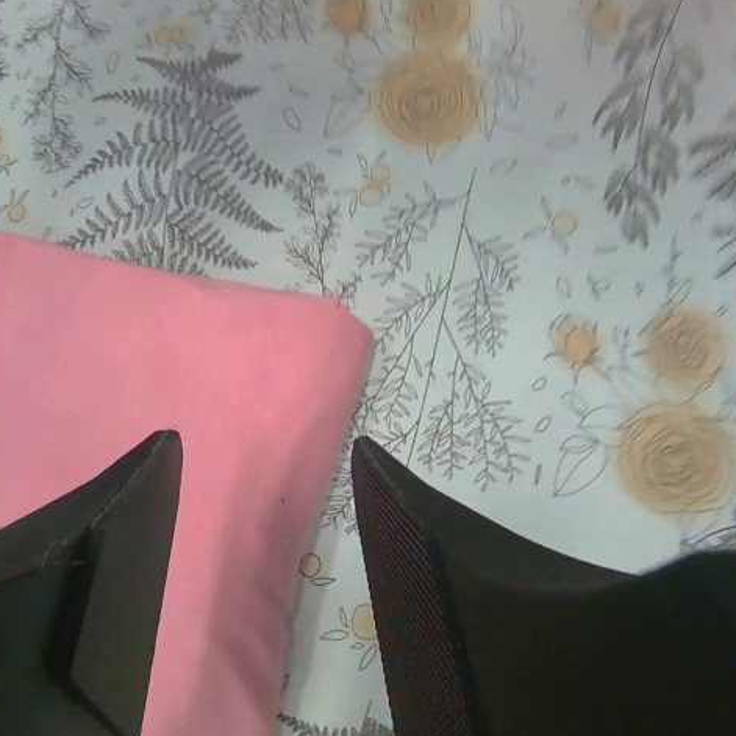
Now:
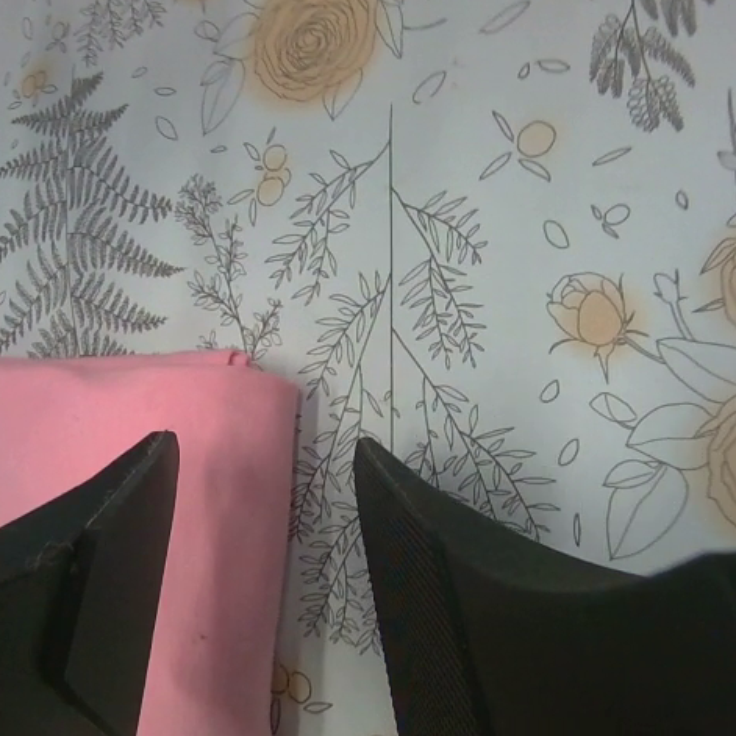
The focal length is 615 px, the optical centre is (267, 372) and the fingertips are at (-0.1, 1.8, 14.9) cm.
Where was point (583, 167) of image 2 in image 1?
[588, 251]
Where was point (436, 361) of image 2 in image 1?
[469, 347]
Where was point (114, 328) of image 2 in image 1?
[204, 259]
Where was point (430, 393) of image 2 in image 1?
[460, 367]
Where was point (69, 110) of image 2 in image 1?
[201, 71]
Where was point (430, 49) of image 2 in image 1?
[510, 143]
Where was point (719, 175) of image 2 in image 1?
[660, 280]
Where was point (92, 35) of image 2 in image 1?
[240, 22]
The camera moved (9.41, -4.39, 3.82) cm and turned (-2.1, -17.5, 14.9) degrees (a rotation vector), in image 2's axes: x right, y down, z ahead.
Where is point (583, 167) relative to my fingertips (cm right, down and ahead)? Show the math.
In image 1: (588, 251)
Lens distortion: small
Without the rotation = (588, 251) rotated by (2.1, 17.5, -14.9) degrees = (825, 68)
Disparity in x = 825 − 583 = 242 px
Pixels from centre = 825 − 267 = 558 px
Depth = (focal length × move right − pixels from centre × move ahead) ÷ disparity = (615 × 9.41 − 558 × 3.82) ÷ 242 = (5787.15 − 2131.56) ÷ 242 = 3655.59 ÷ 242 = 15.1 cm
Right of the camera ≈ 7.9 cm
Down from the camera ≈ -5.1 cm
Offset = (right, down, depth) − fingertips = (7.9, -5.1, 15.1) − (-0.1, 1.8, 14.9) = (8.0, -6.9, 0.2) cm
Between the fingers? no
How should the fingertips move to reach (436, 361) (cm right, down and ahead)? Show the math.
In image 1: (469, 347)
Lens distortion: small
Without the rotation = (469, 347) rotated by (2.1, 17.5, -14.9) degrees = (688, 231)
Disparity in x = 688 − 436 = 252 px
Pixels from centre = 688 − 267 = 421 px
Depth = (focal length × move right − pixels from centre × move ahead) ÷ disparity = (615 × 9.41 − 421 × 3.82) ÷ 252 = (5787.15 − 1608.22) ÷ 252 = 4178.93 ÷ 252 = 16.6 cm
Right of the camera = (x − centre x) × depth ÷ focal length = (436 − 267) × 16.6 ÷ 615 = 4.6 cm
Down from the camera = (y − centre y) × depth ÷ focal length = (361 − 372) × 16.6 ÷ 615 = -0.3 cm
Offset = (right, down, depth) − fingertips = (4.6, -0.3, 16.6) − (-0.1, 1.8, 14.9) = (4.7, -2.1, 1.7) cm
Between the fingers? no
